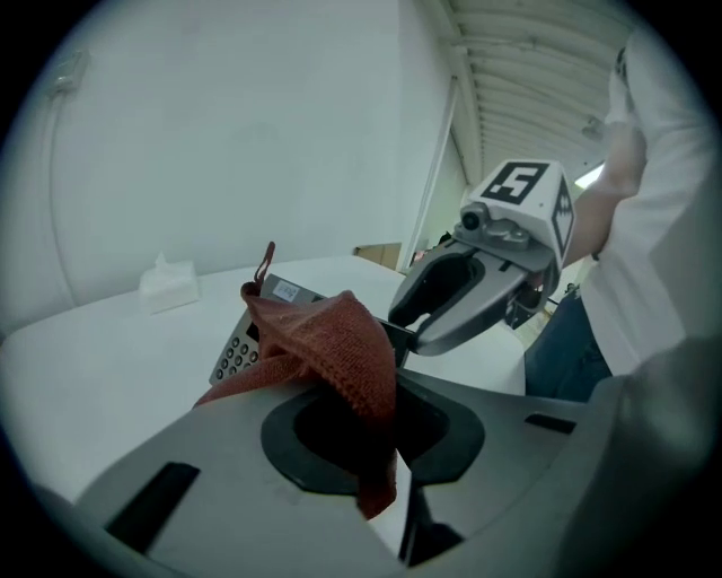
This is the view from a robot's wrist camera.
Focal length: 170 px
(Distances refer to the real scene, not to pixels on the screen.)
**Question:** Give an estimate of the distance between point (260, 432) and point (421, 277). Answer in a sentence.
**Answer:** The actual distance between point (260, 432) and point (421, 277) is close to 167 millimeters.

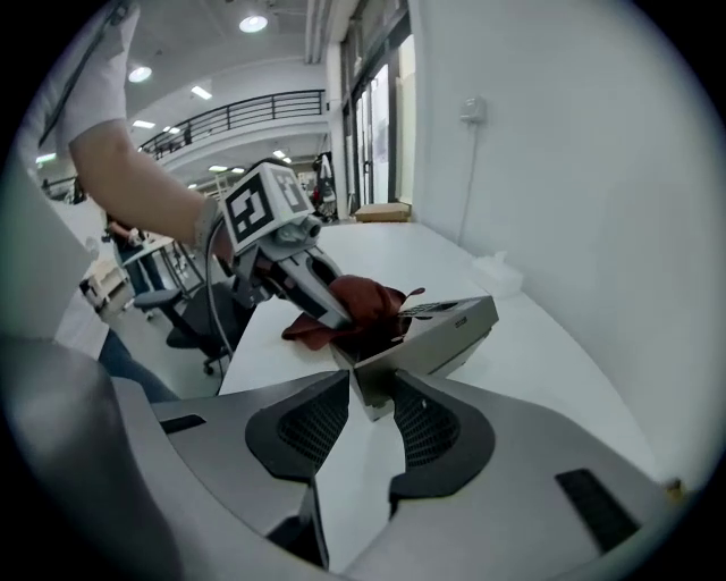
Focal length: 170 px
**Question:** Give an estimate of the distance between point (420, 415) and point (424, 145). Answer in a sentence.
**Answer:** The actual distance between point (420, 415) and point (424, 145) is close to 958 millimeters.

